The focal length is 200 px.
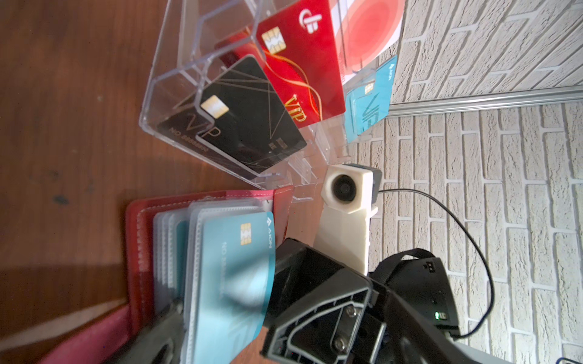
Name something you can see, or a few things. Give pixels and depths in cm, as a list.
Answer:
- card holder [139,243]: 8.9 cm
- teal card [233,277]: 10.7 cm
- table [63,110]: 6.8 cm

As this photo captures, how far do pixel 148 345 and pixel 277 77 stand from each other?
0.126 meters

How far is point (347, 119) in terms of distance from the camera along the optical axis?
20.9 centimetres

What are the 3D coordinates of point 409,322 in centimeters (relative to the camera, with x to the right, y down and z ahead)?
(4.5, 4.5, 7.5)

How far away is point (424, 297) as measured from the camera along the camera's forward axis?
18.4 centimetres

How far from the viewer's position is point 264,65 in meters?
0.108

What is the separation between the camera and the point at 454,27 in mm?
451

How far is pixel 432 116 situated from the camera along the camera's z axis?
71.3 cm

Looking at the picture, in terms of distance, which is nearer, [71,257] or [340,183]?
[71,257]

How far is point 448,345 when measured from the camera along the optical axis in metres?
0.063

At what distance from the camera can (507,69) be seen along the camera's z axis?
54.8 centimetres

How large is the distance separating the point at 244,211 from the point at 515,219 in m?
0.844

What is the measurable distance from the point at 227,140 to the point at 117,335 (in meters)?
0.095

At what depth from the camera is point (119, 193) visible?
8.4 centimetres

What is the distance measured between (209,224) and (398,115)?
830 millimetres

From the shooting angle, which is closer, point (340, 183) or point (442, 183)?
point (340, 183)

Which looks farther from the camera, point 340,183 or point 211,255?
point 340,183

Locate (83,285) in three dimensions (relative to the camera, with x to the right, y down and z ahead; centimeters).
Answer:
(-7.4, 3.3, 7.4)
